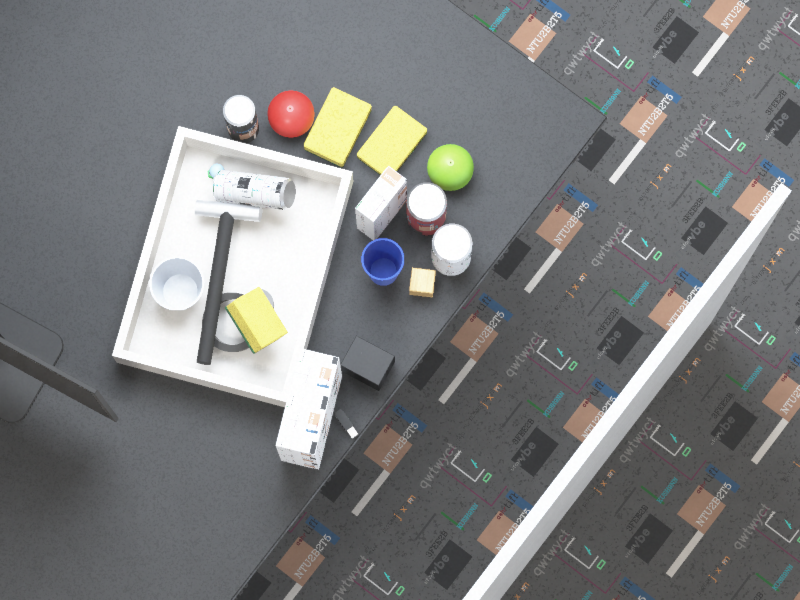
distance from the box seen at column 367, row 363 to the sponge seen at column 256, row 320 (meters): 0.2
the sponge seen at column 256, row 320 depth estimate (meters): 4.7
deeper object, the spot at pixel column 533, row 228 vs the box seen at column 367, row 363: spot at pixel column 533, row 228
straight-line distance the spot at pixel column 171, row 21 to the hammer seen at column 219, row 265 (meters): 0.4
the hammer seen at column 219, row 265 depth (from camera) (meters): 4.8
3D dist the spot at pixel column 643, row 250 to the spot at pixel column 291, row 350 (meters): 1.2
